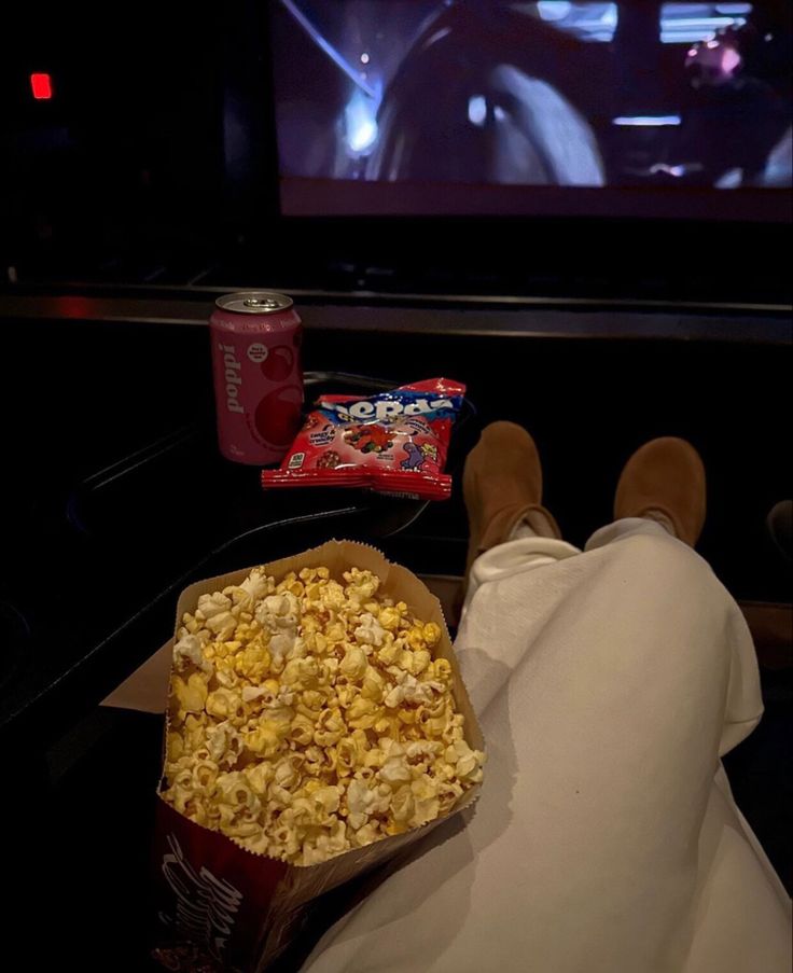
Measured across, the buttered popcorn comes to 174mm.
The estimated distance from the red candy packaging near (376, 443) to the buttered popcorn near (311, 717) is 253mm.
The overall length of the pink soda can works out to 123mm.
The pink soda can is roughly 61mm across.
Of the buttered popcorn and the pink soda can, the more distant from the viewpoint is the pink soda can.
